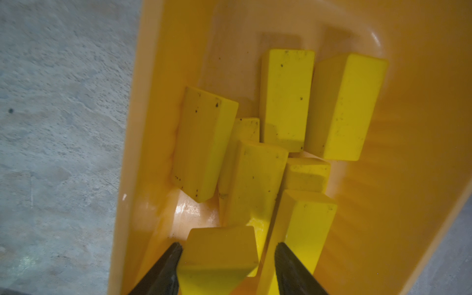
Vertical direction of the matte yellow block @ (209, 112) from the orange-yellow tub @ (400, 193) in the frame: up
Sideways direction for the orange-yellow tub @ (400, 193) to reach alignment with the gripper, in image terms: left.
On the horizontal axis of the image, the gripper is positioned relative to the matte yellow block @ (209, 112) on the right.
